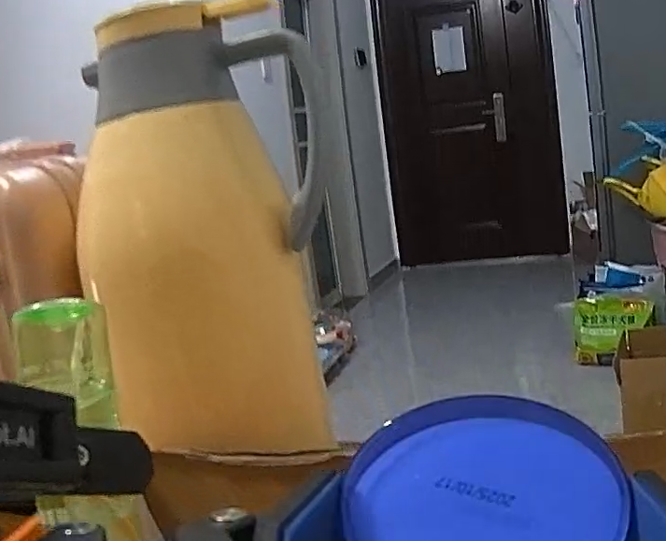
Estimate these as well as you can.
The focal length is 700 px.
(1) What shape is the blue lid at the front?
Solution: Round
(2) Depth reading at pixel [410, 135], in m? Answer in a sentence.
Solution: It's roughly 4.67 m from the lens.
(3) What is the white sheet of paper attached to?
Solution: The white sheet of paper is on the dark brown door.
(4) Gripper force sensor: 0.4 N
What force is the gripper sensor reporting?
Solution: 0.4 N
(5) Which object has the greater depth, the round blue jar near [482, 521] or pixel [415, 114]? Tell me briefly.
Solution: Pixel [415, 114].
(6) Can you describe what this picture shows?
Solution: It shows a room with a tiled floor and a dark door at the back, with a large yellow jug with a grey handle, a green see-through bottle and a blue lid in the foreground.
